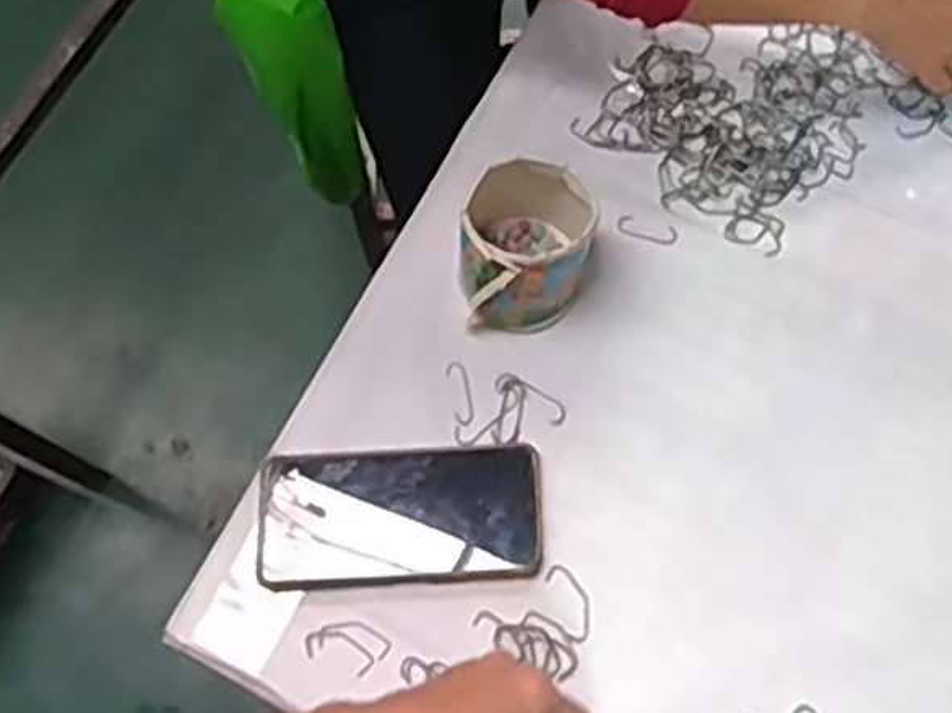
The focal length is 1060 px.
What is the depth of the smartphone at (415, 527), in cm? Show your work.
Opposite edges: (258, 527), (542, 512)
Physical size across the view ≈ 17.2 cm
Size in the image = √((542 − 258)² + (527 − 512)²) = 284 px
Distance = focal length × physical size ÷ size in the image = 1060 × 17.2 ÷ 284 = 64.2 cm
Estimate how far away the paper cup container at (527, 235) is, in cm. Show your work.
Opposite edges: (527, 158), (527, 332)
Physical size across the view ≈ 10.9 cm
Size in the image = 332 − 158 = 174 px
Distance = focal length × physical size ÷ size in the image = 1060 × 10.9 ÷ 174 = 66.4 cm
